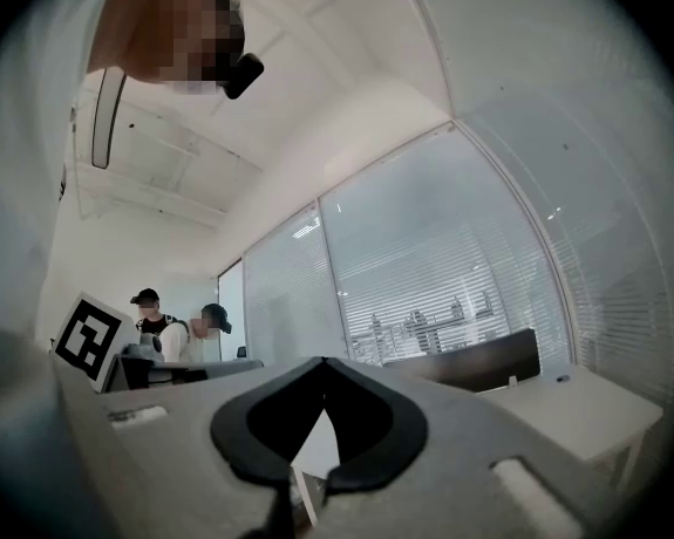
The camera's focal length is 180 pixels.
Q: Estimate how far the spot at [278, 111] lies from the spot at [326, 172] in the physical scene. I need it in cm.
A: Just about 121.2 centimetres.
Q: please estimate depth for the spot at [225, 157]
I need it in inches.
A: The spot at [225, 157] sits about 73.3 inches away.
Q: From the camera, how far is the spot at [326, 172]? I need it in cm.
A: 138.2 centimetres from the camera.
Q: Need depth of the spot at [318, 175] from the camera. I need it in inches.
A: That's 56.3 inches.
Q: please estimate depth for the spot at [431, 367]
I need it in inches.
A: 29.4 inches or so.
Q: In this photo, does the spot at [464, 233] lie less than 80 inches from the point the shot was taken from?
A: yes
